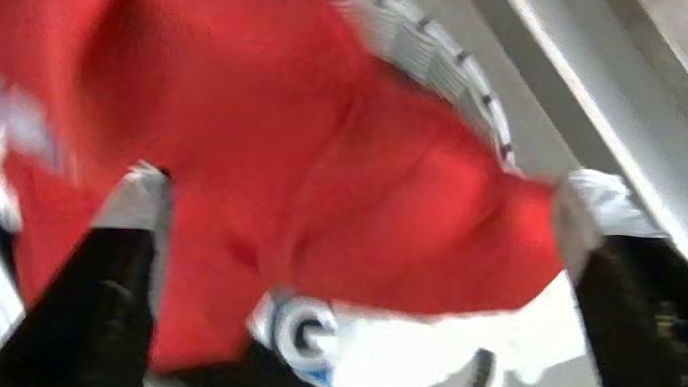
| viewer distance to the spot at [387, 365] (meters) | 0.44 |
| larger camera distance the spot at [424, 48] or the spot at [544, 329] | spot at [424, 48] |
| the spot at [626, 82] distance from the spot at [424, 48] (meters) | 0.32 |
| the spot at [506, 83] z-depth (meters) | 0.86 |
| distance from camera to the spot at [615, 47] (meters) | 0.71 |
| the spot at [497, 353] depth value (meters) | 0.43 |
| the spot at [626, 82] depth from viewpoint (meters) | 0.73 |
